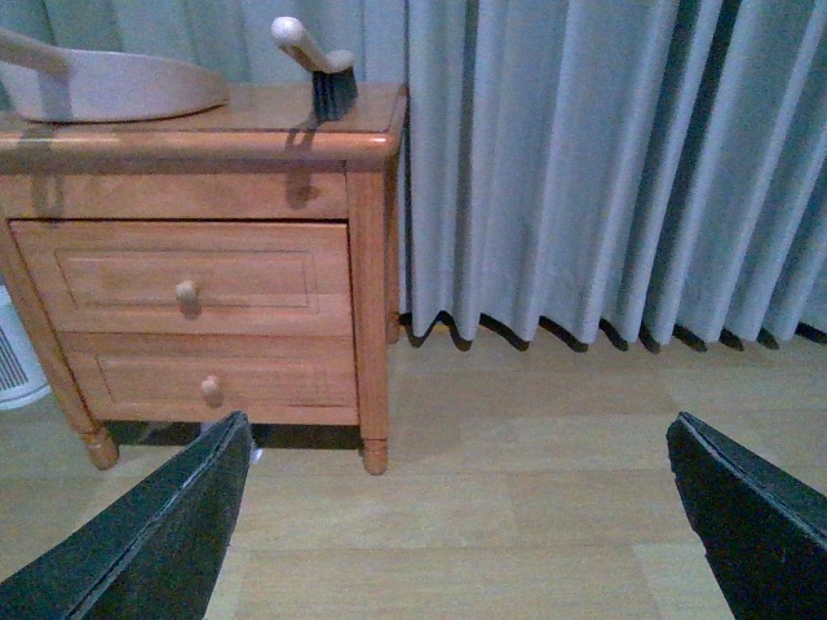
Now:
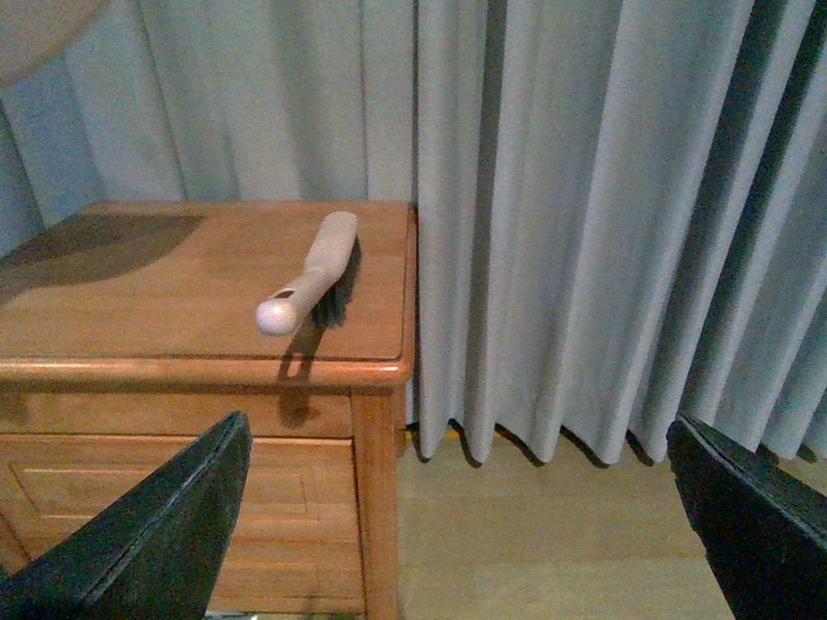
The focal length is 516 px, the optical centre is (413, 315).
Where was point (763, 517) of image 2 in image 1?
on the gripper
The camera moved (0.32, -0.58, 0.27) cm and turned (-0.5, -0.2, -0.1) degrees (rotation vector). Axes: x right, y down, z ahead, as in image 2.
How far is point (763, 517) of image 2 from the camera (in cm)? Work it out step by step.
Match in image 1: it moves with the camera, so can't triangulate
Depth by eye ≈ 7.6 cm
